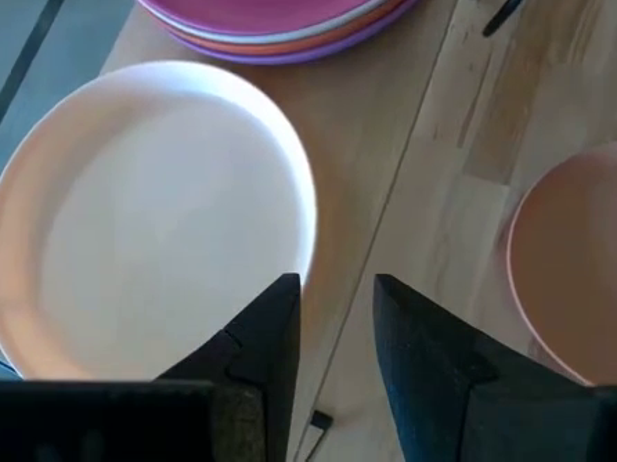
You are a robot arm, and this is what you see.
From the wrist camera view, is the plate at <152, 215> on the gripper's left side? Return a boolean.
true
Along the gripper's pointing direction, would the plate at <152, 215> lie beyond a 9.5 centimetres advance? Return a boolean.
true
